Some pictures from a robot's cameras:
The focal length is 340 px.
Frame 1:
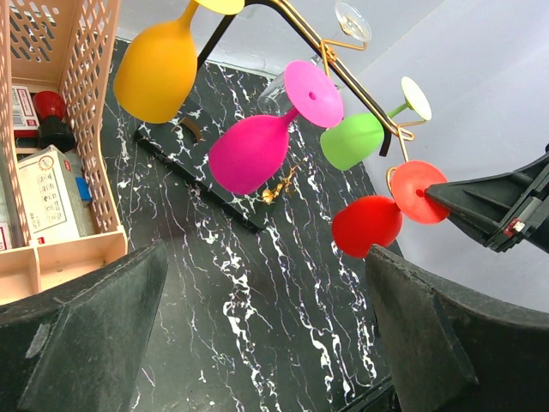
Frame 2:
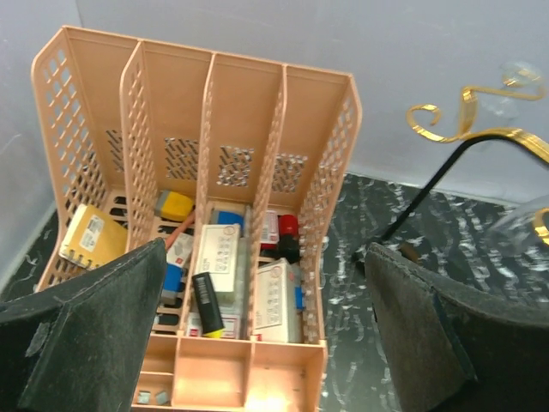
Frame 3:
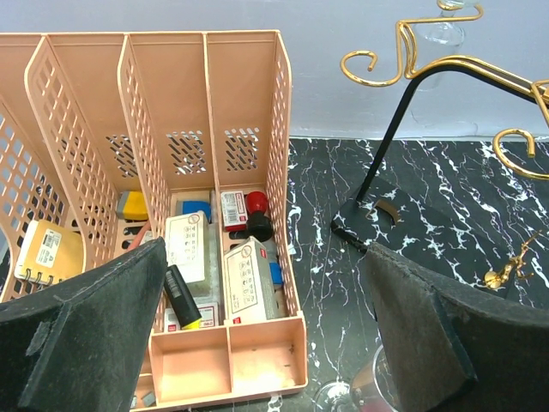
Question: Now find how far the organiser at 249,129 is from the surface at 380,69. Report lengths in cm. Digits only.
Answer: 29.6

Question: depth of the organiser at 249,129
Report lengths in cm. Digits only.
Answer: 47.3

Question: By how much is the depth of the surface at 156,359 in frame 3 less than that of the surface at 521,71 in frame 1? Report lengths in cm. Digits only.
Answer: 31.8

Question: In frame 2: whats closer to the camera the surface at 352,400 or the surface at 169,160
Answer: surface at 352,400

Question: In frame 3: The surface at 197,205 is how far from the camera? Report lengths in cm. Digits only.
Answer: 52.3

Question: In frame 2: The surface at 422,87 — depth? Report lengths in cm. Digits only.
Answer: 58.1

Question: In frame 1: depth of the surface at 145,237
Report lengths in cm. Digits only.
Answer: 46.9

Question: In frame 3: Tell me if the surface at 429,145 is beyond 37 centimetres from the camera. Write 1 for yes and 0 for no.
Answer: 1

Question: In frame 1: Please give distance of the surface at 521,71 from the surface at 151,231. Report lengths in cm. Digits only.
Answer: 77.6

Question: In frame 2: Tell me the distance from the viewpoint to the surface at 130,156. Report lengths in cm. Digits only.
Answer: 36.8

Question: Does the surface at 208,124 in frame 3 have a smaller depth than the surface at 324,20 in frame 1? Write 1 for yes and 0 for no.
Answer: 1

